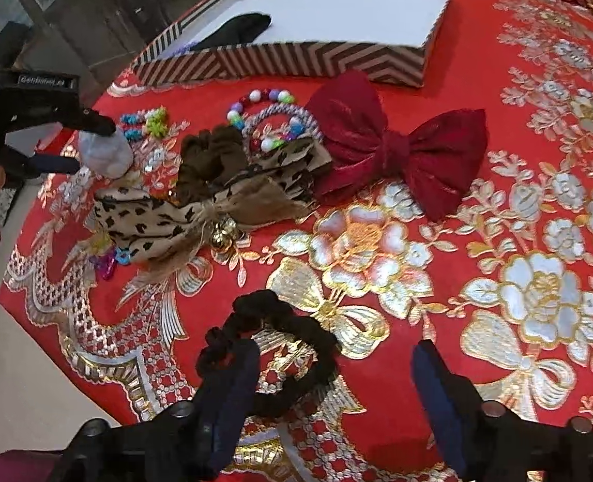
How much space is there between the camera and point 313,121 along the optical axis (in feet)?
0.580

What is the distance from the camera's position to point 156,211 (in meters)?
0.174

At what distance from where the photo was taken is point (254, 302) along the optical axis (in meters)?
0.155

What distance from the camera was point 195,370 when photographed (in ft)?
0.520

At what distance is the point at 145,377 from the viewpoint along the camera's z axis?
0.541ft

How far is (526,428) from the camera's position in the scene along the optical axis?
5.5 cm

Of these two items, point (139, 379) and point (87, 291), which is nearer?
point (139, 379)

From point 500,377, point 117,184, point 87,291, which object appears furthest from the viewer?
point 117,184

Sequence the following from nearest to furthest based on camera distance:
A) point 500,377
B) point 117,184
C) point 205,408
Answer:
point 205,408
point 500,377
point 117,184

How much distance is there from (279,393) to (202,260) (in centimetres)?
9.4

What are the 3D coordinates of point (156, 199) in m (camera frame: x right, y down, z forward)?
(-0.082, -0.025, 0.173)

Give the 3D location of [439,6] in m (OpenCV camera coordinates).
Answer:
(0.149, -0.268, 0.260)

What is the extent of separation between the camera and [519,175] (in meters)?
0.156

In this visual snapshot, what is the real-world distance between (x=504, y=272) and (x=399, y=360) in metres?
0.070

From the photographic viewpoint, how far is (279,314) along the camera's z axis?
153mm

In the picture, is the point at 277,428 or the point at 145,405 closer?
the point at 277,428

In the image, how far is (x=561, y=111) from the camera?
0.547 feet

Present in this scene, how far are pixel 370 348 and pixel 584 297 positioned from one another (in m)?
0.121

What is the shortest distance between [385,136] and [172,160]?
168mm

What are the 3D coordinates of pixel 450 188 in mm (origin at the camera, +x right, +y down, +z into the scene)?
(82, -29, 155)

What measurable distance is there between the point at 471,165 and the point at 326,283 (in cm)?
10.1

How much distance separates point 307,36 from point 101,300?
300 millimetres

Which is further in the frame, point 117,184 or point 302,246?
point 117,184
